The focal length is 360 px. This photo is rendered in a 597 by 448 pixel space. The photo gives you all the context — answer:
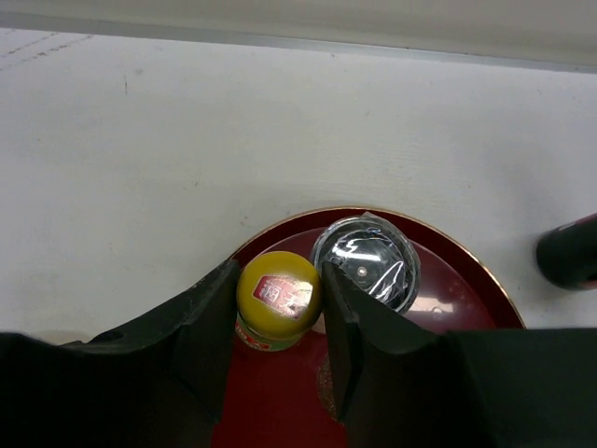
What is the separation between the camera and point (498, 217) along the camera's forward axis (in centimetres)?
37.0

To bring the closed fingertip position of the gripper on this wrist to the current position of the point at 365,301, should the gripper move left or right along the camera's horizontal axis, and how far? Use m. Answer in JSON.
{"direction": "right", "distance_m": 0.025}

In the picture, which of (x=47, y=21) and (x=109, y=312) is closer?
(x=109, y=312)

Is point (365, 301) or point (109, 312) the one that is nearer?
point (365, 301)

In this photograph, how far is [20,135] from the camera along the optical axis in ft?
1.143

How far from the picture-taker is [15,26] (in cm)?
38.6

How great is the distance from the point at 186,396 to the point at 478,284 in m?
0.322

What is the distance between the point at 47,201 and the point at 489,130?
45.9 cm

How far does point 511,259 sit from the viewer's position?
1.173 ft

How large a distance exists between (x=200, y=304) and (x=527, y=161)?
1.385ft

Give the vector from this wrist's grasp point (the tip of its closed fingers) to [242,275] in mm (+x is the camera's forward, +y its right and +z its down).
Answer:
(-9, -14, 1)

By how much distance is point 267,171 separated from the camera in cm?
36.1

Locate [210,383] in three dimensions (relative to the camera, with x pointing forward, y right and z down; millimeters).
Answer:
(95, -21, 40)

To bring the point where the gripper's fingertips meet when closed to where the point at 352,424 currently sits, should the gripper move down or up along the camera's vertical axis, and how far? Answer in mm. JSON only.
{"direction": "down", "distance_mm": 22}

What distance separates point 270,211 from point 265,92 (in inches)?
5.33

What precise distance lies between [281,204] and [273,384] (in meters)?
0.160

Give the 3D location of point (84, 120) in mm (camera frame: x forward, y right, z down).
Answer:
(359, -207, -108)

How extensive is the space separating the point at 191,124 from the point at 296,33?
0.560 ft

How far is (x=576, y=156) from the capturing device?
15.86 inches

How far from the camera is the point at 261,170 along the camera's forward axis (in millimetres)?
361

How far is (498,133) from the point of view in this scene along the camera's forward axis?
0.402m

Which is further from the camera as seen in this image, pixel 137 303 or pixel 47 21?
pixel 47 21

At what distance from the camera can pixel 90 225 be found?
0.329m

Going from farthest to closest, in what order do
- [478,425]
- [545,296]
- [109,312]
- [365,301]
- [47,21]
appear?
[47,21] → [545,296] → [109,312] → [365,301] → [478,425]

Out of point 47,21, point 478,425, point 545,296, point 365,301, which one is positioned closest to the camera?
point 478,425

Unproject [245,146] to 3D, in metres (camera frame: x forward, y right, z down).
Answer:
(0.367, -0.046, -0.084)

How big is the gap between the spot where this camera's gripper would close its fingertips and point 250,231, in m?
0.195
